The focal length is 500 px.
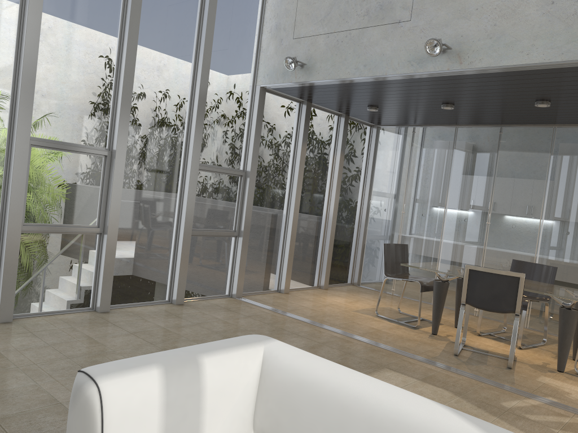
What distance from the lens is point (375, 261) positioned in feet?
26.9

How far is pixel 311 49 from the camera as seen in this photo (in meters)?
5.70

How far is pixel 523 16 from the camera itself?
4.18m

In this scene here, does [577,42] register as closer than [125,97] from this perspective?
Yes

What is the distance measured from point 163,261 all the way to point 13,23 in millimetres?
2707

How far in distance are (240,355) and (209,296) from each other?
13.5 feet

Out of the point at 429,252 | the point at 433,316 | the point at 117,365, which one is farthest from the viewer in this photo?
the point at 429,252

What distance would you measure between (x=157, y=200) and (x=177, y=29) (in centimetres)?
186

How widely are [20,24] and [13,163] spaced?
3.86 ft

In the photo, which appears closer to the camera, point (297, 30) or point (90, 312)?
point (90, 312)

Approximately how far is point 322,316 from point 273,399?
12.9 feet

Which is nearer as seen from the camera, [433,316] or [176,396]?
[176,396]

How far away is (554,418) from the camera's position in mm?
3661

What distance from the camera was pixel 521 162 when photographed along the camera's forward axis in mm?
6757

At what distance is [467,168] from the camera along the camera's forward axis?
7.25 meters

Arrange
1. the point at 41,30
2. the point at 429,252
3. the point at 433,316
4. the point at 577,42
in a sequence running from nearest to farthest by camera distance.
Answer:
the point at 577,42, the point at 41,30, the point at 433,316, the point at 429,252

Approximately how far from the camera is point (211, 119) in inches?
231

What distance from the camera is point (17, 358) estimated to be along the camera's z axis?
3.57 meters

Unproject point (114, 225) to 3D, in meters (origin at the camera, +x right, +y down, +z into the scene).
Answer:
(-1.73, 0.09, 4.99)

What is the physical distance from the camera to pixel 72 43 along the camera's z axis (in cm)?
458

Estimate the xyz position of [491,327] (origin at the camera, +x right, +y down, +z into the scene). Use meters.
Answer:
(2.61, 1.43, 6.43)

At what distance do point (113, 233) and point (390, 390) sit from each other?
380 centimetres

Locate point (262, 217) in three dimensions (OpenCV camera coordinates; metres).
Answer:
(-0.35, 0.01, 6.69)
